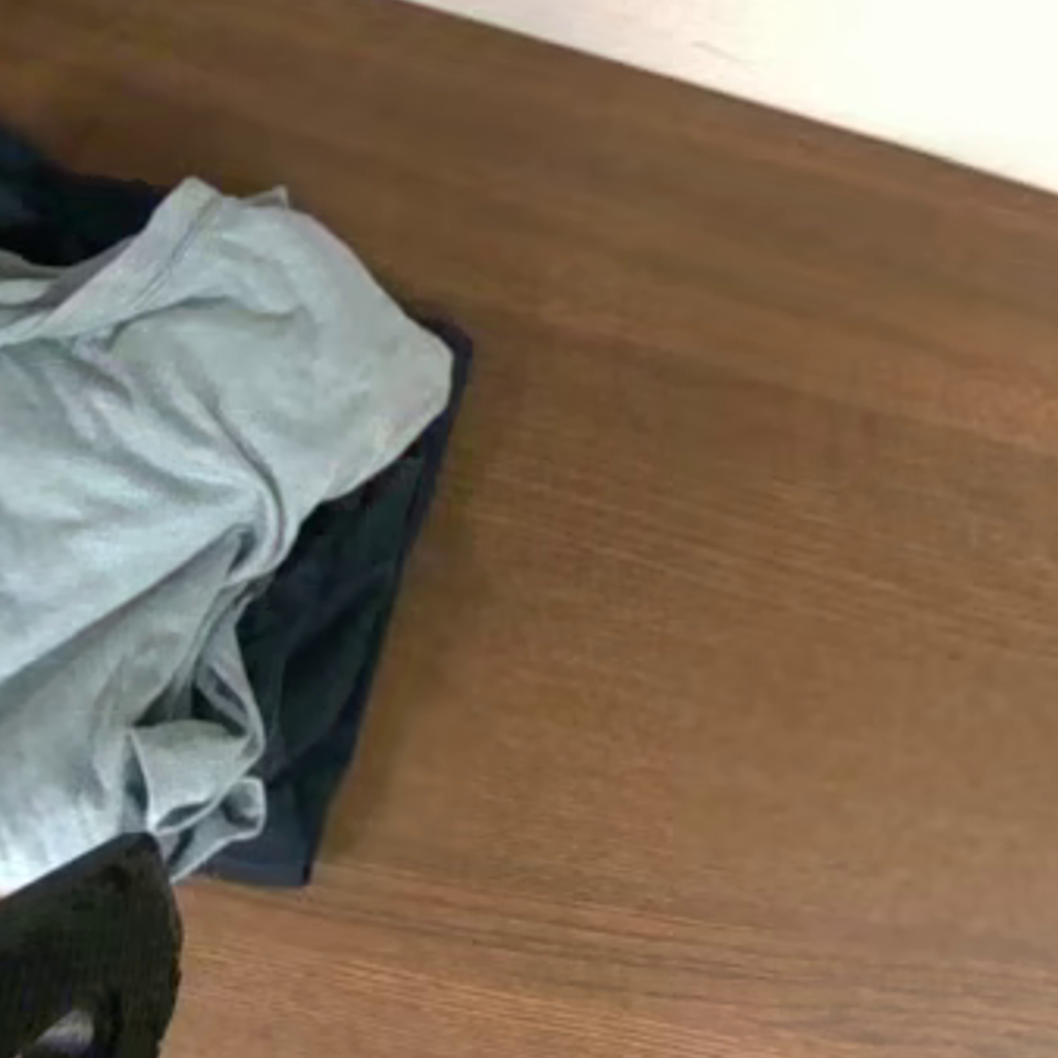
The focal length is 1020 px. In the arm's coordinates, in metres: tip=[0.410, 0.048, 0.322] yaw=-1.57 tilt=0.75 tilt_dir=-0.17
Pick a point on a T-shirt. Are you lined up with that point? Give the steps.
T-shirt: pixel (51, 524)
Where the gripper would land, going straight down: (536, 833)
Error right in the picture ≈ -0.162 m
Error up in the picture ≈ 0.093 m
Picture right, in the arm's axes = (cos(yaw), sin(yaw)) = (cos(-1.57), sin(-1.57)) = (0.001, -1.000)
Picture up, in the arm's axes = (-sin(yaw), cos(yaw)) = (1.000, 0.001)
Move = error right · picture right + error up · picture up = -0.162 · (0.001, -1.000) + 0.093 · (1.000, 0.001) = (0.093, 0.162) m
Target = tip + move = (0.410, 0.048) + (0.093, 0.162) = (0.503, 0.210) m
Distance to move = √(0.093² + 0.162²) = 0.187 m
Lined up (within 0.02 m)? 0.187 ≥ 0.02, so no
